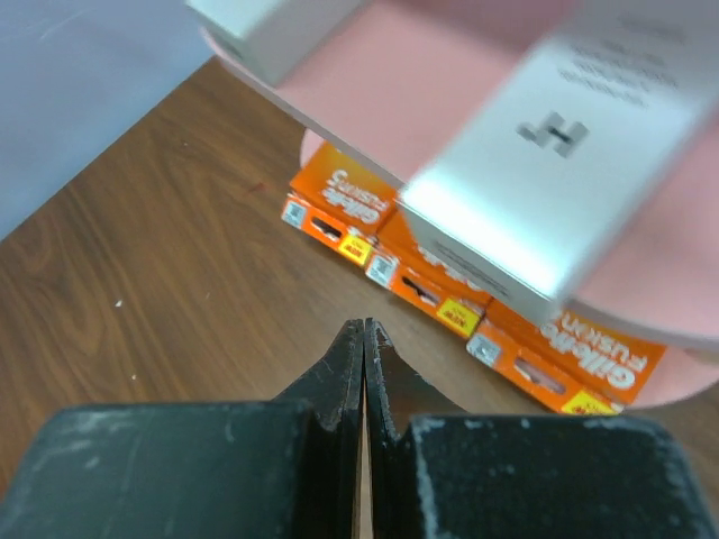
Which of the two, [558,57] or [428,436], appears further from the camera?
[558,57]

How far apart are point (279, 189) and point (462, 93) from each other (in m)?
0.299

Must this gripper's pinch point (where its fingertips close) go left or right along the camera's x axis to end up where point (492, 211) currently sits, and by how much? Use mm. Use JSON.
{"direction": "right", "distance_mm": 38}

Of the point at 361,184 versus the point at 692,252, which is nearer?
the point at 692,252

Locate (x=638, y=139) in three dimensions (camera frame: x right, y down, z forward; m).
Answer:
(0.078, -0.040, 0.127)

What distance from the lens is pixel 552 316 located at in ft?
0.436

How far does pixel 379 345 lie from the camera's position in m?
0.117

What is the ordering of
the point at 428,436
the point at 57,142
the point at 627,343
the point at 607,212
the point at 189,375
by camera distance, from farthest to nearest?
the point at 57,142 > the point at 189,375 > the point at 627,343 > the point at 607,212 > the point at 428,436

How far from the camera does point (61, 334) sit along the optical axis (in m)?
0.469

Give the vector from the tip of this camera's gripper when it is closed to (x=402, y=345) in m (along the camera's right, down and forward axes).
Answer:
(0.029, 0.038, 0.211)

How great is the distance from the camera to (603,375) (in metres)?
0.263

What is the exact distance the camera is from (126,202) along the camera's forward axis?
520mm

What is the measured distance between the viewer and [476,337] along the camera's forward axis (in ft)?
0.991

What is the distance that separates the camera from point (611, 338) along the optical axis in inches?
10.62

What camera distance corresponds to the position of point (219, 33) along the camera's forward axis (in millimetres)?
221

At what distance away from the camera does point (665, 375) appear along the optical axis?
27.0 centimetres

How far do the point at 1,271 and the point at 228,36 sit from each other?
514 millimetres

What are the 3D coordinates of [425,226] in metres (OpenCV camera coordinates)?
(0.018, -0.016, 0.142)

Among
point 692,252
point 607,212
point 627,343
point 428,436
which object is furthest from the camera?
point 627,343

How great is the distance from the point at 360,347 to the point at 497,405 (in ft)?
0.794

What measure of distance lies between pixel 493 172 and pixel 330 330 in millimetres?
269

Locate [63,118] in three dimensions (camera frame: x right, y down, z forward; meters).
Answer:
(-0.381, -0.197, 0.544)

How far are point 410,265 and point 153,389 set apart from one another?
0.271m

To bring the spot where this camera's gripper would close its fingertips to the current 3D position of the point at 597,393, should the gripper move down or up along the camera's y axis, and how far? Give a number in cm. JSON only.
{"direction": "down", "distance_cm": 5.3}

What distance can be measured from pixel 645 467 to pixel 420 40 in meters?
0.225

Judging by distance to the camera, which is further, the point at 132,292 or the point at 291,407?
the point at 132,292

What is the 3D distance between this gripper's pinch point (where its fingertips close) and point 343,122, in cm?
10.8
